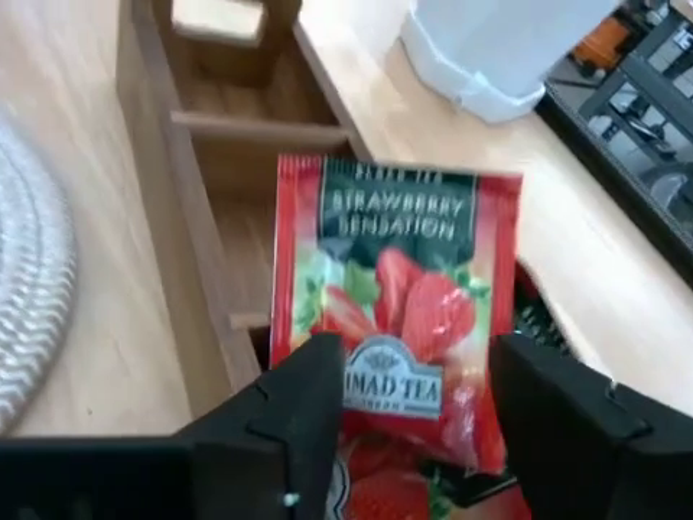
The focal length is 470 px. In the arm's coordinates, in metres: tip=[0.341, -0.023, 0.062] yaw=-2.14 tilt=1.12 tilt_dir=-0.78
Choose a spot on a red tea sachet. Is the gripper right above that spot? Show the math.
Red tea sachet: pixel (399, 275)
Spot straight below the gripper: (416, 340)
Error right in the image ~ -0.010 m
Error up in the image ~ 0.008 m
Image right, in the arm's axes = (cos(yaw), sin(yaw)) = (cos(-2.14), sin(-2.14)) = (-0.539, -0.842)
Image up, in the arm's axes = (-sin(yaw), cos(yaw)) = (0.842, -0.539)
Move = error right * image right + error up * image up = -0.010 * (-0.539, -0.842) + 0.008 * (0.842, -0.539) = (0.012, 0.004) m
Target = tip + move = (0.341, -0.023) + (0.012, 0.004) = (0.353, -0.019) m
Length of the move = sqrt(0.012**2 + 0.004**2) = 0.013 m
Lined up (within 0.02 m)? 0.013 < 0.02, so yes
